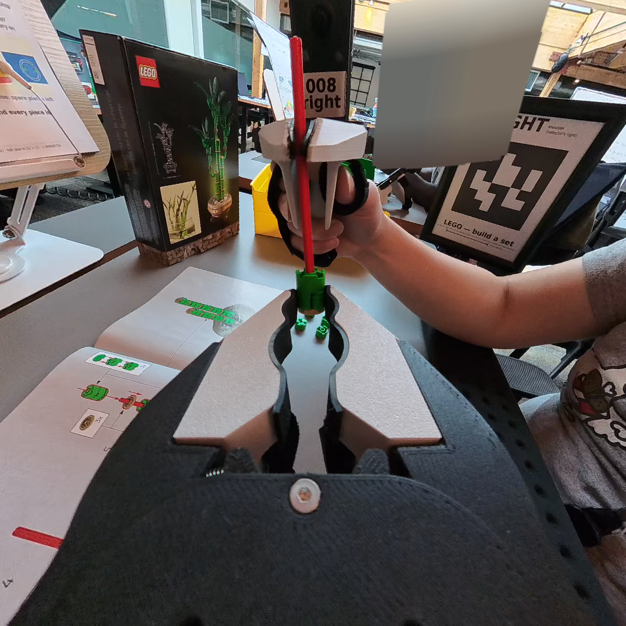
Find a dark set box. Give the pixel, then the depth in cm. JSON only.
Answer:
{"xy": [176, 152], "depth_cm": 36.1}

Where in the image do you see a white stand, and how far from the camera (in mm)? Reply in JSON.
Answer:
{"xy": [20, 237], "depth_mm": 378}

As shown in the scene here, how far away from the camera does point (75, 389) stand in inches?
9.31

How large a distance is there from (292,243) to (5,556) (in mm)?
282

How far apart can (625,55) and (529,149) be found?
7.97 m

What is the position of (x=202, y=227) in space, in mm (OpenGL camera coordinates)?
(-192, 148, -457)

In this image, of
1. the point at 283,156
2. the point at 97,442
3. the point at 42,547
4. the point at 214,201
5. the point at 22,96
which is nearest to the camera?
the point at 283,156

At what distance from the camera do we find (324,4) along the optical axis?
0.18m

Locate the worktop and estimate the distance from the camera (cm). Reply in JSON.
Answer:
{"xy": [84, 315], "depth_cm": 31.7}

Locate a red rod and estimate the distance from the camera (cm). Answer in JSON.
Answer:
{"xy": [301, 159], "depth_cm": 11.4}

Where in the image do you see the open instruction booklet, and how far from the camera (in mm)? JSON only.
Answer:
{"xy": [162, 332], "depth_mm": 315}

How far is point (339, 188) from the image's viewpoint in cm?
18.9

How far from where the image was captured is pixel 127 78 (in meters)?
0.28

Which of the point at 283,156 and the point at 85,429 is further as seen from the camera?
the point at 85,429

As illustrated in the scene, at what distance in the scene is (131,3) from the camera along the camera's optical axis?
3912 millimetres

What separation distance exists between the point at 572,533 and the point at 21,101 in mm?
661

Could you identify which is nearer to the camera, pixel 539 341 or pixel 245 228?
pixel 539 341

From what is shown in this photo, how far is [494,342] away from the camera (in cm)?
35.0

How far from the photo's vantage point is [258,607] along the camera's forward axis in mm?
38

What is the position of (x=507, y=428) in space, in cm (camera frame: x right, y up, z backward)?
(20.6, -12.3, -27.9)

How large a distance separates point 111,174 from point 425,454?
287.7cm

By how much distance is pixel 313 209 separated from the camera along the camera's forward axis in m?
0.21

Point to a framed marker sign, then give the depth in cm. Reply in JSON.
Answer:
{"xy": [508, 189], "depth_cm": 55.5}
